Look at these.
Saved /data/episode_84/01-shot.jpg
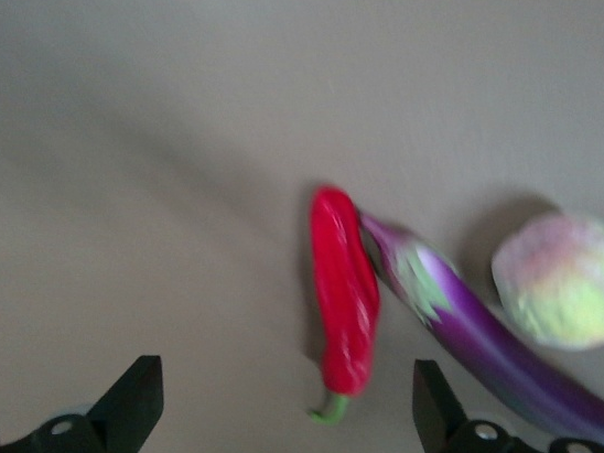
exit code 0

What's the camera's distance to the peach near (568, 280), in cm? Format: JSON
{"value_cm": 22.1}

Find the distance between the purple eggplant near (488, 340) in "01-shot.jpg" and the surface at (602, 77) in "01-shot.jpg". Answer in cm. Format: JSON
{"value_cm": 17.3}

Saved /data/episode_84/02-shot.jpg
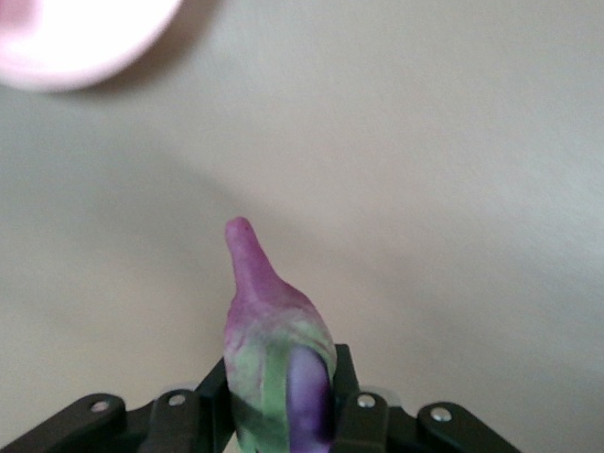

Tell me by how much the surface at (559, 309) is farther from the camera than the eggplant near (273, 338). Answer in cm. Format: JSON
{"value_cm": 13.1}

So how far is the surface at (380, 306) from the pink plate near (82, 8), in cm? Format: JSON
{"value_cm": 26.0}

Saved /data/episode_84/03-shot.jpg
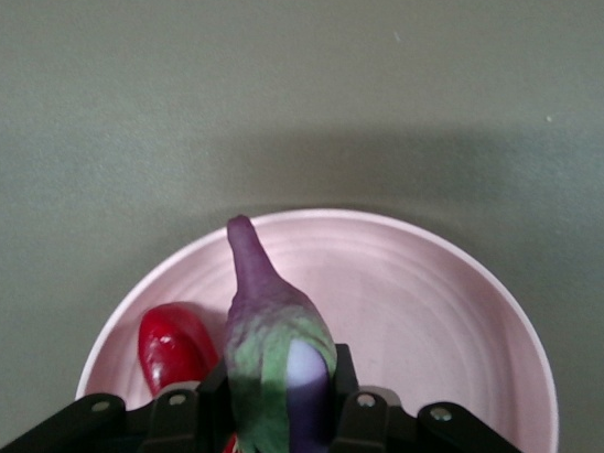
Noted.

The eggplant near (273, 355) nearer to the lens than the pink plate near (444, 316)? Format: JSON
{"value": true}

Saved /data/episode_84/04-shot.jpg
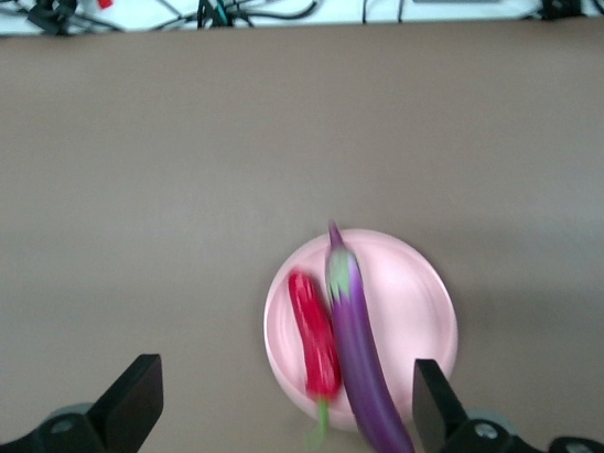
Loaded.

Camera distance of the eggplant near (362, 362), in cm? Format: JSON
{"value_cm": 40.9}

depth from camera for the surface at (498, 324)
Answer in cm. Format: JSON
{"value_cm": 44.7}

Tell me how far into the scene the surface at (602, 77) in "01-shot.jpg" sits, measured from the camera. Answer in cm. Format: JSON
{"value_cm": 24.9}

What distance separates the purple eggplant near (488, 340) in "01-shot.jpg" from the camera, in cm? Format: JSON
{"value_cm": 25.2}

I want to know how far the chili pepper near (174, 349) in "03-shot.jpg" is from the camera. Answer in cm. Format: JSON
{"value_cm": 17.0}

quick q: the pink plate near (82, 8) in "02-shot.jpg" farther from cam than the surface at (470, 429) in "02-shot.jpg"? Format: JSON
{"value": true}

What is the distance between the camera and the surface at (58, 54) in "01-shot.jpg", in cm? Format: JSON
{"value_cm": 25.2}

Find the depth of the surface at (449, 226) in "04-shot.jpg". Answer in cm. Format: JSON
{"value_cm": 45.7}

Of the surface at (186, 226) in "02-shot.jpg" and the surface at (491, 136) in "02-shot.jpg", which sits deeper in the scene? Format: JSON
{"value": "surface at (186, 226) in \"02-shot.jpg\""}

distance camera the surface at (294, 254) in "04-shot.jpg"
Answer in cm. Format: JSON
{"value_cm": 46.1}

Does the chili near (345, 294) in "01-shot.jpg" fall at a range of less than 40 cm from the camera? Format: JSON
{"value": true}

